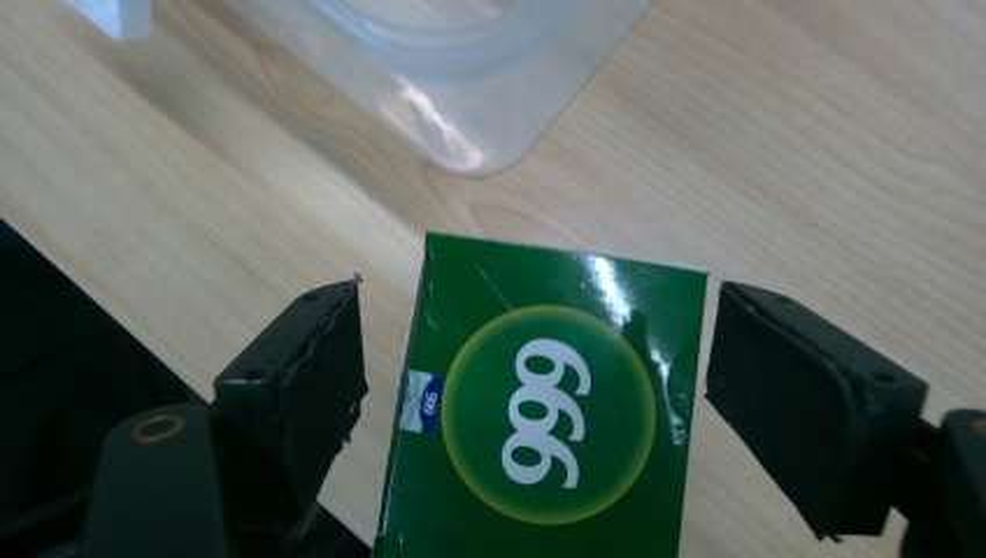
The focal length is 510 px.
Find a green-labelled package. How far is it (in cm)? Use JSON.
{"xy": [538, 452], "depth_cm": 12.4}
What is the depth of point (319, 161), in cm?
21.9
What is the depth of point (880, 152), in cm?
20.8
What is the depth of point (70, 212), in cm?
22.1
